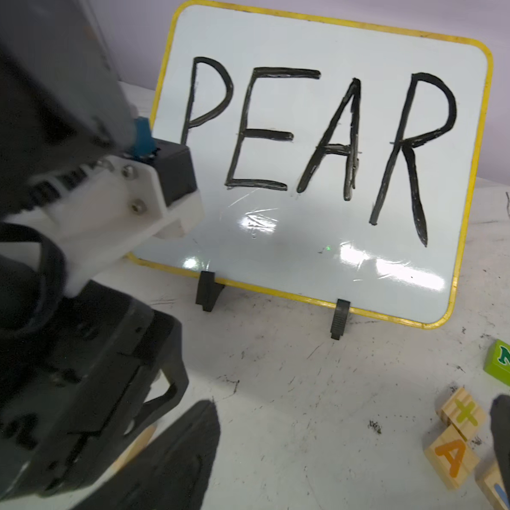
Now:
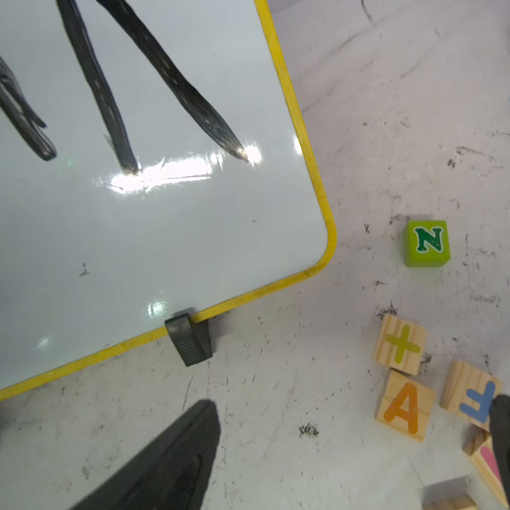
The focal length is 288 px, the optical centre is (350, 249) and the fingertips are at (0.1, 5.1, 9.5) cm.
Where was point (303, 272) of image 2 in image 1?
[420, 323]
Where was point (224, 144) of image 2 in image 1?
[419, 232]
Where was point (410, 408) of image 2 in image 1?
[456, 457]
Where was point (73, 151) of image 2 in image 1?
[356, 202]
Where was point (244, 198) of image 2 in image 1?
[413, 263]
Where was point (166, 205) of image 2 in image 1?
[376, 245]
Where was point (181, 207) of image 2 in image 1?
[382, 250]
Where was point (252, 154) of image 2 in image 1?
[430, 245]
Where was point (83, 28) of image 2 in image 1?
[393, 164]
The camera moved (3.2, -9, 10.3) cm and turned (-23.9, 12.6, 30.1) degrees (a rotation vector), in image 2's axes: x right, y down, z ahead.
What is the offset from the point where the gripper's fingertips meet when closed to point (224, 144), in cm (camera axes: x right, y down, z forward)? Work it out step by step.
Match in image 1: (419, 232)
Lens distortion: small
Without the rotation = (419, 232) rotated by (23.9, -12.6, -30.1) degrees = (308, 87)
Disparity in x = 308 − 224 = 84 px
Pixels from centre = 308 − 350 = -42 px
Depth = (focal length × move right − pixels from centre × move ahead) / disparity = (288 × 3.2 − (-42) × 10.3) / 84 = (921.6 − (-432.6)) / 84 = 1354.2 / 84 = 16.1 cm
Right of the camera ≈ -7.1 cm
Down from the camera ≈ -5.5 cm
Offset = (right, down, depth) − fingertips = (-7.1, -5.5, 16.1) − (0.1, 5.1, 9.5) = (-7.2, -10.6, 6.6) cm
Between the fingers? no
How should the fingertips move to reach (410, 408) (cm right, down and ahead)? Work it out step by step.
Match in image 1: (456, 457)
Lens distortion: small
Without the rotation = (456, 457) rotated by (23.9, -12.6, -30.1) degrees = (424, 259)
Disparity in y = 259 − 408 = -149 px
Pixels from centre = 259 − 249 = 10 px
Depth = (focal length × move down − pixels from centre × move ahead) / disparity = (288 × (-9) − 10 × 10.3) / (-149) = (-2592 − 103) / (-149) = -2695 / (-149) = 18.1 cm
Right of the camera ≈ 3.7 cm
Down from the camera ≈ 9.3 cm
Offset = (right, down, depth) − fingertips = (3.7, 9.3, 18.1) − (0.1, 5.1, 9.5) = (3.6, 4.2, 8.6) cm
Between the fingers? no
